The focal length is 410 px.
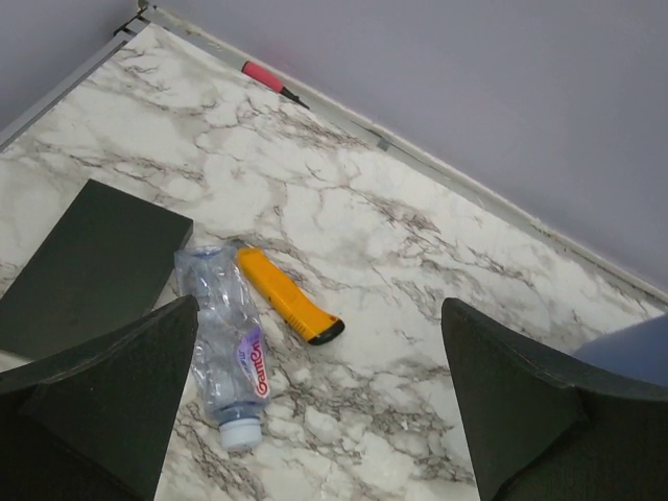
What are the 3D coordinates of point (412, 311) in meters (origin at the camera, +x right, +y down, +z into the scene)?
(0.083, 0.062, 0.451)

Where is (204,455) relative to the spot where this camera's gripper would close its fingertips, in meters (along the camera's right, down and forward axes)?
(-0.103, 0.145, 0.184)

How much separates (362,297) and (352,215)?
3.96 inches

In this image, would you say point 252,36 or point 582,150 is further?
point 252,36

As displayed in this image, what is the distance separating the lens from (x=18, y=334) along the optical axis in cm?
30.6

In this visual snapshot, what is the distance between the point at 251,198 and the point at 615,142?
416 millimetres

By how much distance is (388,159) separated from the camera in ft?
1.755

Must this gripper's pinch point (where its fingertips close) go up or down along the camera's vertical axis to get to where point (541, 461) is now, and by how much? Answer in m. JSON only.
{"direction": "down", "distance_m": 0.021}

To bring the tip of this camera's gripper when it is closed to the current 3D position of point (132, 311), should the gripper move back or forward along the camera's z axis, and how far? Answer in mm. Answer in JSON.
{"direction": "forward", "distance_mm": 188}

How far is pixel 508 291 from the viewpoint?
50.7 centimetres

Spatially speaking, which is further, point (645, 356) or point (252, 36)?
point (252, 36)

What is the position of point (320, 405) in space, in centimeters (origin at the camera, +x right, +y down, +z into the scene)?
(-1.5, 13.9, 37.9)

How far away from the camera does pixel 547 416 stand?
75 millimetres

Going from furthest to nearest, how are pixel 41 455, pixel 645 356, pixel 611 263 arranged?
pixel 611 263 > pixel 645 356 > pixel 41 455

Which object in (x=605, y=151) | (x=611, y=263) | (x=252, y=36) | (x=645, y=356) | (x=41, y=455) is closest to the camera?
(x=41, y=455)

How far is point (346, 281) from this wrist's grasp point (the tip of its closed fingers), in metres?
0.292

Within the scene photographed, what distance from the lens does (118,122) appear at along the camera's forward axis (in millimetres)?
431

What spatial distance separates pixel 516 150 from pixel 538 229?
0.126 meters

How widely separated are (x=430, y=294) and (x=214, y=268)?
0.788 feet

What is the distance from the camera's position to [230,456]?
1.112ft

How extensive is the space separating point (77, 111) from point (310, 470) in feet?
1.389

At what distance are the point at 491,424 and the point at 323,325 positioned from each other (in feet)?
0.949

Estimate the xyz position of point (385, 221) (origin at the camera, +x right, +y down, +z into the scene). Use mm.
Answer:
(58, -40, 490)

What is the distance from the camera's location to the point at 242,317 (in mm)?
384

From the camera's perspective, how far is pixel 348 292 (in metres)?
0.435

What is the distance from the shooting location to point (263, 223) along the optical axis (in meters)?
0.437

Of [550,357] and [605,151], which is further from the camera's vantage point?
[605,151]
